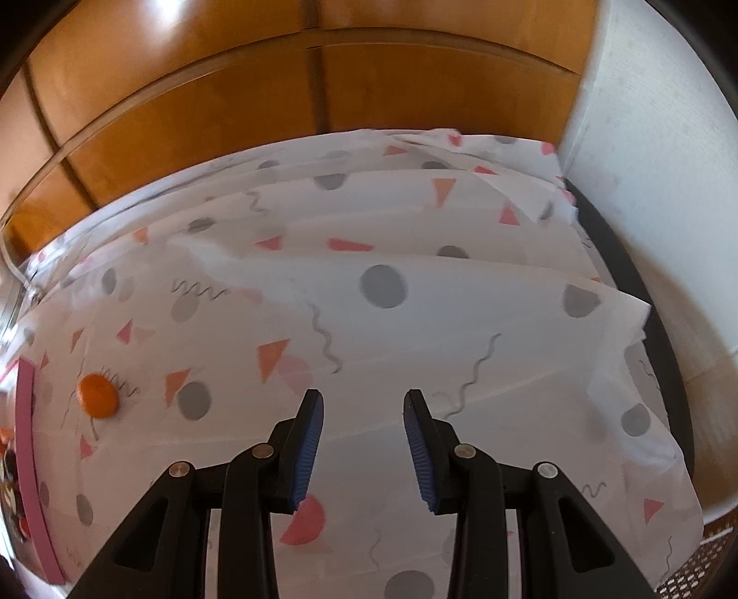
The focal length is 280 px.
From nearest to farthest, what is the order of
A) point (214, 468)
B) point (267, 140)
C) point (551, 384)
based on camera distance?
point (214, 468)
point (551, 384)
point (267, 140)

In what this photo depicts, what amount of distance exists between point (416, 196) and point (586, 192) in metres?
0.34

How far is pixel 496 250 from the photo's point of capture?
0.767 ft

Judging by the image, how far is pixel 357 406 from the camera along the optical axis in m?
0.18

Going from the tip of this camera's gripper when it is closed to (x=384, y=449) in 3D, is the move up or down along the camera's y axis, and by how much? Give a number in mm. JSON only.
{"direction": "down", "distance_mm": 42}

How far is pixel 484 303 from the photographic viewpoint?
6.76 inches

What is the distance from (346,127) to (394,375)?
0.30m

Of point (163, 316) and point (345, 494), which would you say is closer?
point (345, 494)

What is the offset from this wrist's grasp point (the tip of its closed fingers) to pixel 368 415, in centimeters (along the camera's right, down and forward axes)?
(0.2, 2.3, 4.4)

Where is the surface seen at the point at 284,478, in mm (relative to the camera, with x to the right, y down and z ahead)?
(-22, 44, 68)

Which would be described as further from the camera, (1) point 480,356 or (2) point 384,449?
(1) point 480,356

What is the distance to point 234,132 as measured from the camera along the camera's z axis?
0.882 feet

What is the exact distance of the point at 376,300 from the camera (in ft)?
0.63

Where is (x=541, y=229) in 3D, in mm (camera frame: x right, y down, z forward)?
(188, -96, 244)

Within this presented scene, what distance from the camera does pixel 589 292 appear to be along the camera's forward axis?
0.14m

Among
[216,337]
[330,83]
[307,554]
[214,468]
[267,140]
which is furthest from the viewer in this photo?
[267,140]

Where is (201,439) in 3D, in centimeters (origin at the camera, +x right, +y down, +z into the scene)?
(-11.4, 8.4, 16.5)

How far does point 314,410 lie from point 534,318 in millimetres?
150

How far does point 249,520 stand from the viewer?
1.94 inches

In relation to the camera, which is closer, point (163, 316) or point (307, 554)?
point (307, 554)

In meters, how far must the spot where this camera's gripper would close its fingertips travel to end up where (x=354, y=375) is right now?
0.06

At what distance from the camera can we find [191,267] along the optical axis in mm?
234

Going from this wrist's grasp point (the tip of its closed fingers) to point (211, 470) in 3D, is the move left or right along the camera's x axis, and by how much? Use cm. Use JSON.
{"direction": "left", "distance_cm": 4.7}

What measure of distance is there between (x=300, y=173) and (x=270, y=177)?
35 millimetres

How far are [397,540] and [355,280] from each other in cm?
17.1

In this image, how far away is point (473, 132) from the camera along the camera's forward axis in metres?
0.32

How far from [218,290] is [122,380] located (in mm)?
128
